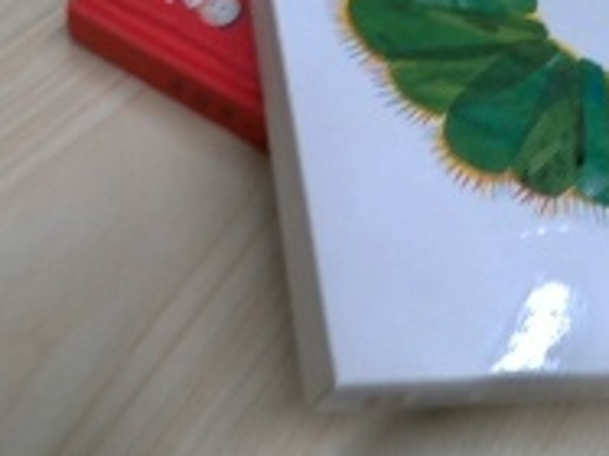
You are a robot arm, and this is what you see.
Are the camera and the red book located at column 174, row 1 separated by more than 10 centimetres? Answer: Yep
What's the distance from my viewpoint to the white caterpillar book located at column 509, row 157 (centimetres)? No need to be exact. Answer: 14 centimetres
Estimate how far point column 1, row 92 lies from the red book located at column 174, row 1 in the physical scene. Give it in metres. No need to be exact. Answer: 0.04 metres
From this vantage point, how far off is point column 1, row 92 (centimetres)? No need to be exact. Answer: 15 centimetres
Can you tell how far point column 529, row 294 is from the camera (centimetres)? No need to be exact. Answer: 12 centimetres
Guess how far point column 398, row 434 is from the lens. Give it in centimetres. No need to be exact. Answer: 13 centimetres
